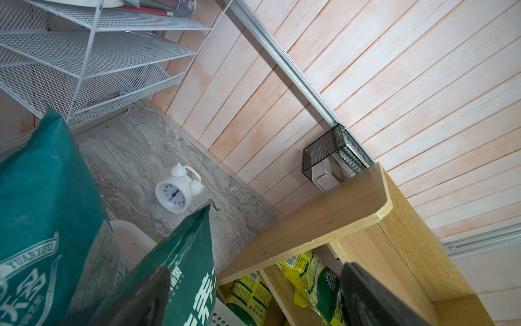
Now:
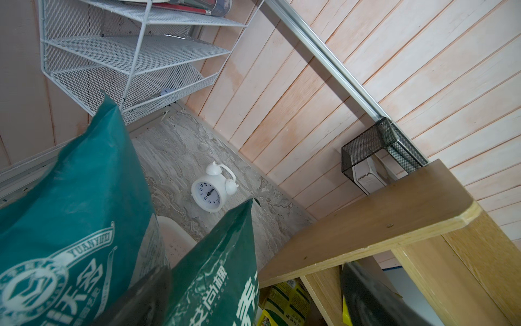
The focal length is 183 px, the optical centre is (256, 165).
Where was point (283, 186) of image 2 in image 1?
[252, 184]
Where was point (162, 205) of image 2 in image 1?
[123, 208]
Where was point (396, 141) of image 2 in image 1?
[345, 146]
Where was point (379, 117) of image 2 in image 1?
[334, 123]
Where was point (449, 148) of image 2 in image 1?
[391, 151]
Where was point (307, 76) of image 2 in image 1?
[272, 81]
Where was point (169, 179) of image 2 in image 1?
[131, 180]
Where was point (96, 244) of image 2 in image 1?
[37, 254]
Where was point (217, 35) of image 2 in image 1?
[182, 35]
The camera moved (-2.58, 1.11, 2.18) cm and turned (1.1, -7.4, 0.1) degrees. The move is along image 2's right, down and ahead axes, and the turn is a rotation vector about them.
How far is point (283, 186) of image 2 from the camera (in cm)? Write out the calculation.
Match in image 1: (252, 184)
Lens distortion: small
Corrected for the turn = (252, 184) rotated by (-1.1, 7.4, -0.1) degrees = (276, 188)
Disparity in x = 276 - 283 = -7 px, too small to triangulate
Estimated depth: about 68.4 cm
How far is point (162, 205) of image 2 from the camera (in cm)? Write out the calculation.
Match in image 1: (123, 208)
Lens distortion: small
Corrected for the turn = (123, 208) rotated by (-1.1, 7.4, -0.1) degrees = (156, 208)
Disparity in x = 156 - 162 = -6 px, too small to triangulate
Estimated depth: about 39.8 cm
